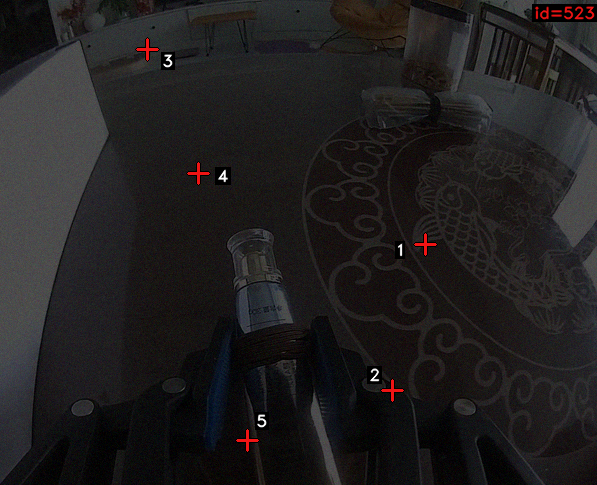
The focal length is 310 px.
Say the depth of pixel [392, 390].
7.1 cm.
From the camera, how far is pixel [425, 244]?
16.8 cm.
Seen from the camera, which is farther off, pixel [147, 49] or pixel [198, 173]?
Pixel [147, 49].
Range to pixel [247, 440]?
9.8 cm.
